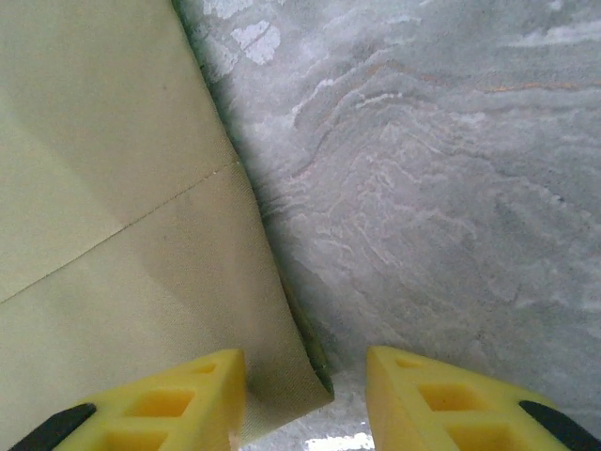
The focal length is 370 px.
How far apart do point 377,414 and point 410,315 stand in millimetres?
24

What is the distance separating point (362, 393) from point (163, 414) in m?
0.049

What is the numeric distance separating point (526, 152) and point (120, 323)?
0.138 m

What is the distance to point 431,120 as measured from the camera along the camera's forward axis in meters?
0.084

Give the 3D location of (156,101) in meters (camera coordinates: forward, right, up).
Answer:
(0.120, -0.048, 0.041)

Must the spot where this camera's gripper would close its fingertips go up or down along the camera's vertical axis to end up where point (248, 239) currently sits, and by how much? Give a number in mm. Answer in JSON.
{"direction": "up", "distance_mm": 32}

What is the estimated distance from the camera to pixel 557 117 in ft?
0.238

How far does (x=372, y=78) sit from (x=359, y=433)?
0.299 ft

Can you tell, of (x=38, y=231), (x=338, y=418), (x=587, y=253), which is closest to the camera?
(x=587, y=253)

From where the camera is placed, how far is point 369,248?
9.2 centimetres

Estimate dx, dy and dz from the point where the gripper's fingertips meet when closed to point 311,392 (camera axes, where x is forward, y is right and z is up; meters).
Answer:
(0.007, 0.002, -0.010)

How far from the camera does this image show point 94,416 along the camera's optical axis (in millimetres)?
61

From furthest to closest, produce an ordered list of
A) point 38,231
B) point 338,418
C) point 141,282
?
point 38,231 → point 141,282 → point 338,418

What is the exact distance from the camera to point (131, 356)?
0.436 feet

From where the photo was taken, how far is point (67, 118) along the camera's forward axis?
0.138 metres

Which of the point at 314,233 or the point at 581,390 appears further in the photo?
the point at 314,233

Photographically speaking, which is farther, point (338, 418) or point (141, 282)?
point (141, 282)

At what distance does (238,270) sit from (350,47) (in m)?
0.068

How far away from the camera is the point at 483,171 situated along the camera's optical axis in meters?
0.079

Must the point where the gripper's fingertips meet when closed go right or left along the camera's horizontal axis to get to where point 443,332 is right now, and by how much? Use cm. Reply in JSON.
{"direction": "right", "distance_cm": 3.2}

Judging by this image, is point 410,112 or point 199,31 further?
point 199,31

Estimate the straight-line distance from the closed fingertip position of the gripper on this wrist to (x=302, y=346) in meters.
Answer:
0.008

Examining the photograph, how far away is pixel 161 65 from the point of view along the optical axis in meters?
0.118

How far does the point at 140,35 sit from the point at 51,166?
0.064 m

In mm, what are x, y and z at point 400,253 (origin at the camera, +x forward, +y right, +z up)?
(89, 24, -7)

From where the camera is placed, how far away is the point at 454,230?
8.3cm

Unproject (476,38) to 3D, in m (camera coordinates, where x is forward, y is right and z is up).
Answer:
(0.078, 0.038, 0.041)
